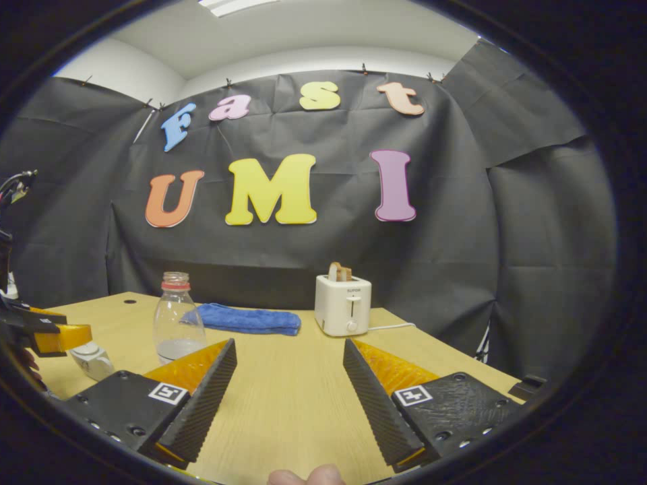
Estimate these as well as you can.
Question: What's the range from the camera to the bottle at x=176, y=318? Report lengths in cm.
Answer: ~16.4 cm

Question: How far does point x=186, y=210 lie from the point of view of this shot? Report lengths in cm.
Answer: ~74.5 cm

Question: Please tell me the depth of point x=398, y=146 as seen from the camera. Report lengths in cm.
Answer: ~72.4 cm

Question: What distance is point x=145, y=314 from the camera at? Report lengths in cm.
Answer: ~48.0 cm

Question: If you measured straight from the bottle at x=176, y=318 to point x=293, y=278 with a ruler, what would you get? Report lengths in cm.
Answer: ~55.9 cm

